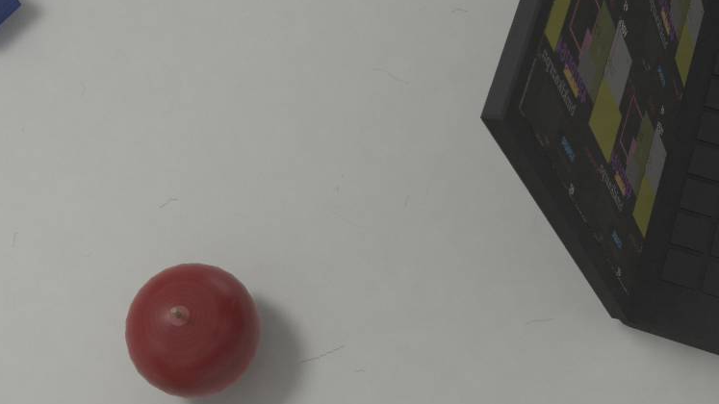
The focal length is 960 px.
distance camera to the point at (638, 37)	16.1 inches
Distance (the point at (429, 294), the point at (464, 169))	2.7 inches
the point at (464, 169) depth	19.5 inches
